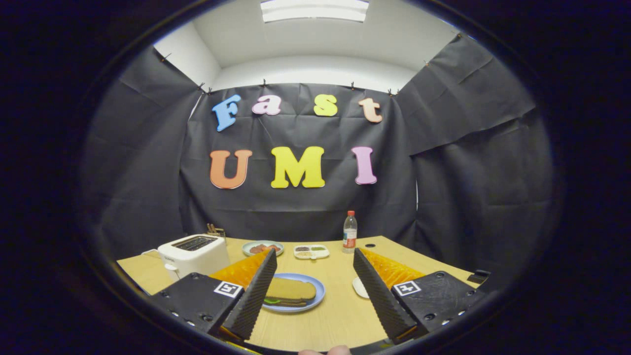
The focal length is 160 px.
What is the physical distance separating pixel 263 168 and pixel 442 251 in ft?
4.584

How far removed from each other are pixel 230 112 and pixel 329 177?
98.5 centimetres

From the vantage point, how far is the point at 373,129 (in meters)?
1.134

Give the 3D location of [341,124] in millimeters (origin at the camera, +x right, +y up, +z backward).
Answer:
(165, 487, -1136)

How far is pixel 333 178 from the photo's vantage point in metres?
1.080

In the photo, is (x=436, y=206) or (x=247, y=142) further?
(x=247, y=142)

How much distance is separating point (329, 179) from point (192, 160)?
3.370ft

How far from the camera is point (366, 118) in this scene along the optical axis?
1.137 meters

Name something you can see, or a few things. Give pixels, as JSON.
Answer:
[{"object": "desk", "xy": [335, 315]}, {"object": "bread slice", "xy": [291, 289]}]

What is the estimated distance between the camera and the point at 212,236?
38.0cm

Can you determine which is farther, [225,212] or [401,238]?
[401,238]

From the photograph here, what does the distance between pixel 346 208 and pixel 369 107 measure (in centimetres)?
96.2

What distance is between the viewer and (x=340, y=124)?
1.138 metres

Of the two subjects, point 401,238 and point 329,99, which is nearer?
point 401,238

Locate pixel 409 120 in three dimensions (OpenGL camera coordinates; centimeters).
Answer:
(74.3, 57.6, -106.7)

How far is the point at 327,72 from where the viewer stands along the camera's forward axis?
1.161m

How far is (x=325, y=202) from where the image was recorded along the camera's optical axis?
1.045m

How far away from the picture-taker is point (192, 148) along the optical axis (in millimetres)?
866
